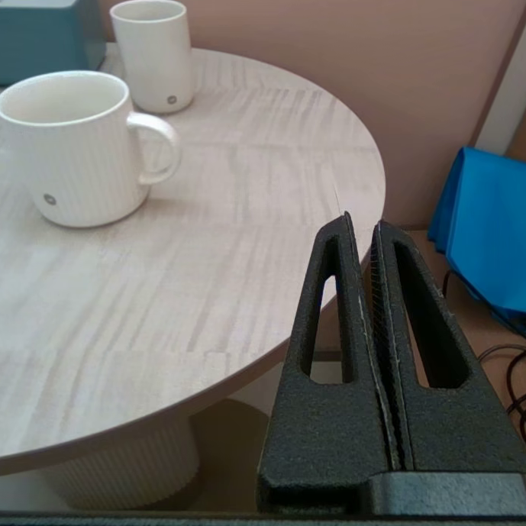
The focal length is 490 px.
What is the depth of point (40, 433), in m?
0.27
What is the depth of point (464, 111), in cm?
82.1
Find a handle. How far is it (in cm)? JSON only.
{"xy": [153, 175], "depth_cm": 41.0}
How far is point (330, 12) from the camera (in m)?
0.70
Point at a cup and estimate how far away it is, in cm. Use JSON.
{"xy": [85, 169], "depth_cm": 36.4}
